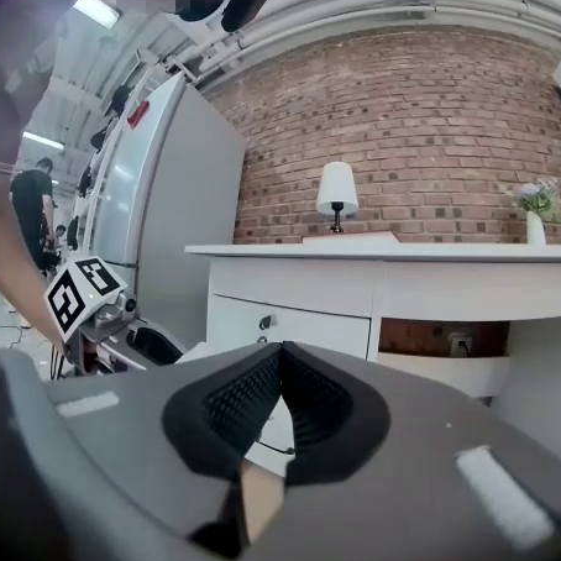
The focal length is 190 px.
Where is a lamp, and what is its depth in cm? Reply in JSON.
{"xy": [336, 198], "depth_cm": 61.1}
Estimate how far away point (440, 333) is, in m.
0.565
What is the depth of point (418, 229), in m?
0.655
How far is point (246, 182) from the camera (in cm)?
109.0
